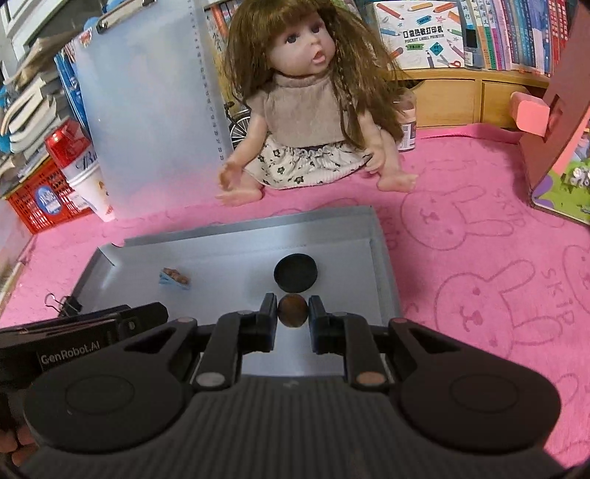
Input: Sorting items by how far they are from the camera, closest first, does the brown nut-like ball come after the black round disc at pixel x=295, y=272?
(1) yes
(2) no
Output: (2) no
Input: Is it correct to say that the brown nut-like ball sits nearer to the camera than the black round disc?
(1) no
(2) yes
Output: (2) yes
